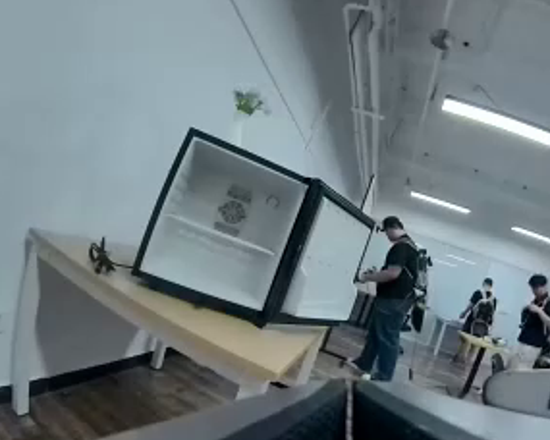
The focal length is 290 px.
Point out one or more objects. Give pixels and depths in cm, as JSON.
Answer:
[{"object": "fridge", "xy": [232, 226], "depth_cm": 111.4}]

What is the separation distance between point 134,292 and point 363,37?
2675 millimetres

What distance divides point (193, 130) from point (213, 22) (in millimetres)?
1050

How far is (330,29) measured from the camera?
2.822m

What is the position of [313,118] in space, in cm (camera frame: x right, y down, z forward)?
(41.4, -117.9, 329.0)

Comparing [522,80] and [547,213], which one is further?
[547,213]

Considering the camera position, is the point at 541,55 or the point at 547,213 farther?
the point at 547,213

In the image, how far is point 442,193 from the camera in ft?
15.927

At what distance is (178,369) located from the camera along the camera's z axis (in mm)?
1910

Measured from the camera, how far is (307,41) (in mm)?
2527

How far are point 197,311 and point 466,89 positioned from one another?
4351 mm

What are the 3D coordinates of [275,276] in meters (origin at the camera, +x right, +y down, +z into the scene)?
(-0.003, 0.175, 0.901)

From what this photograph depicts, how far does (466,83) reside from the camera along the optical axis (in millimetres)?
3276

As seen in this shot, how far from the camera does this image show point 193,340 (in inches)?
26.32

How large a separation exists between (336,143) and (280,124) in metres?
1.883

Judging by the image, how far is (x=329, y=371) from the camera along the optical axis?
2751mm

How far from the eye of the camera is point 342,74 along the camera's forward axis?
3.549m

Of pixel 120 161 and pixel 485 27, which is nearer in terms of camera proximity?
pixel 120 161
